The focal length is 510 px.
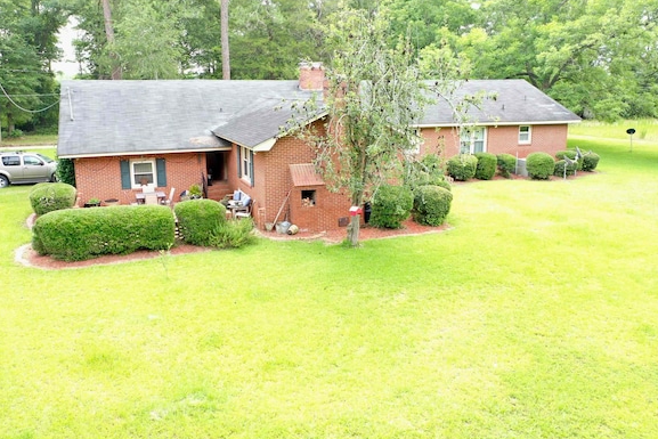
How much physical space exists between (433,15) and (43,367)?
38394 millimetres

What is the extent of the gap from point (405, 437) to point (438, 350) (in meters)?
2.24

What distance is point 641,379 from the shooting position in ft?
23.7

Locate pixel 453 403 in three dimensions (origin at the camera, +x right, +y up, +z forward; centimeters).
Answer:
(163, -240, 669)

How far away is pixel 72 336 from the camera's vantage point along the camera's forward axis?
333 inches

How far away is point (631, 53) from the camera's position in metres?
28.2

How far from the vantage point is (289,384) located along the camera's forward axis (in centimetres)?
712

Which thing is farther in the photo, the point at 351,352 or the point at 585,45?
the point at 585,45

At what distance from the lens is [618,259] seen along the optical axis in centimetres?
1216

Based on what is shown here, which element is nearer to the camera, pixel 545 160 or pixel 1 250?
pixel 1 250

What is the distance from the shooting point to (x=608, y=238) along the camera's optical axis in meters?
13.8

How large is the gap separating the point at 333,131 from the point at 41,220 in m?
7.48

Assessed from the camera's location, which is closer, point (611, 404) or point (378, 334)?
point (611, 404)

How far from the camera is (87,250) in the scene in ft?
40.3

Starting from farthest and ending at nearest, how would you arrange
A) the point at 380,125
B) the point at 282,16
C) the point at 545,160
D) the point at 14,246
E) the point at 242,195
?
1. the point at 282,16
2. the point at 545,160
3. the point at 242,195
4. the point at 14,246
5. the point at 380,125

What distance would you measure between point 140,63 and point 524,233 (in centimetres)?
2863

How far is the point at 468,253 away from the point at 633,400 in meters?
6.14

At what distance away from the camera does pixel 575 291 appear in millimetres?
10349

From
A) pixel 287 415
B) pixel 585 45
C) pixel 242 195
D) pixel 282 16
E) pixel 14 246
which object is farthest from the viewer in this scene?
pixel 282 16

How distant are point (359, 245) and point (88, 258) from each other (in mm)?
6694

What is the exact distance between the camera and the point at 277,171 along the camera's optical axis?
14790mm

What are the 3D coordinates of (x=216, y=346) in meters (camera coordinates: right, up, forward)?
(-1.80, -2.02, 8.20)

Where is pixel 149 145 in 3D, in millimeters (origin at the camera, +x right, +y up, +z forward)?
(-6175, 2559, 17684)
